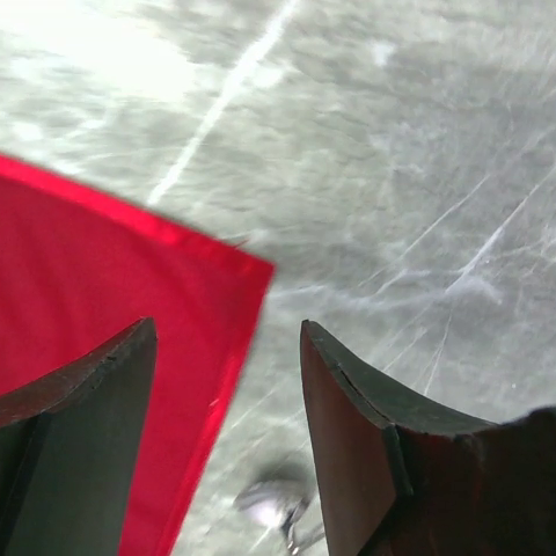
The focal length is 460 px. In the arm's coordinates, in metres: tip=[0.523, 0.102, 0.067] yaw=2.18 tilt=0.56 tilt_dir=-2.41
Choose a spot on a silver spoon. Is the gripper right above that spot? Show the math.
Silver spoon: at (275, 504)
Going straight down, the gripper lands at: (238, 284)
Gap right in the picture ≈ 0.018 m
Gap up in the picture ≈ -0.105 m
Picture right, in the arm's axes = (cos(yaw), sin(yaw)) = (cos(2.18), sin(2.18)) = (-0.572, 0.820)
Picture up, in the arm's axes = (-sin(yaw), cos(yaw)) = (-0.820, -0.572)
Move = gap right * picture right + gap up * picture up = 0.018 * (-0.572, 0.820) + (-0.105) * (-0.820, -0.572) = (0.076, 0.075) m
New position = tip + move = (0.523, 0.102) + (0.076, 0.075) = (0.599, 0.177) m
Distance to move = sqrt(0.076^2 + 0.075^2) = 0.107 m
Lined up (within 0.02 m)? 0.107 >= 0.02, so no
